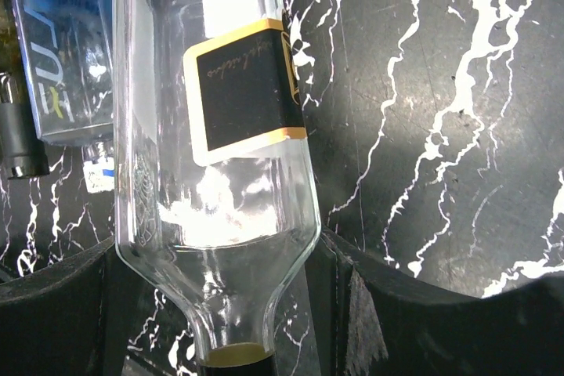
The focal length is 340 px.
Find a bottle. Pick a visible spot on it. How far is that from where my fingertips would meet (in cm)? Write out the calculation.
Where the fingertips would meet: pixel (227, 231), depth ≈ 14.9 cm
Bottle: pixel (218, 223), depth ≈ 10.9 cm
Ahead = object depth - fingertip depth = 10.9 - 14.9 = -4.0 cm
Right of the fingertips ≈ -0.1 cm
Down from the fingertips ≈ -0.7 cm
Total distance = sqrt(ahead^2 + right^2 + down^2) = sqrt((-4.0)^2 + (-0.1)^2 + (-0.7)^2) = 4.1 cm
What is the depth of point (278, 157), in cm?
10.6
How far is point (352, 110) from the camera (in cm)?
20.5
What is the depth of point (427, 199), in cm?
19.5
